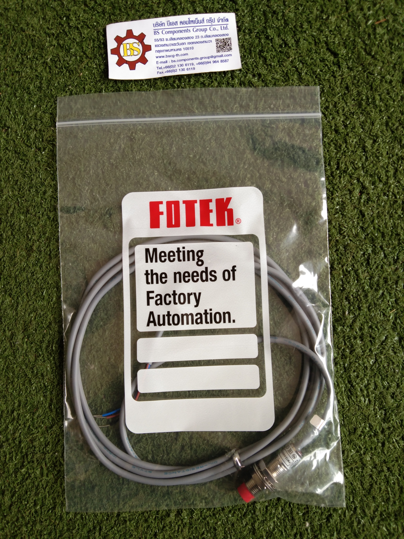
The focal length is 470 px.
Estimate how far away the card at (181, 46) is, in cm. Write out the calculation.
Edges: (107, 52), (237, 39)
True size: about 8.5 cm
Apparent size = sqrt((237 - 107)^2 + (52 - 39)^2) = 131 px
Depth = focal length * true size / apparent size = 470 * 8.5 / 131 = 30.5 cm
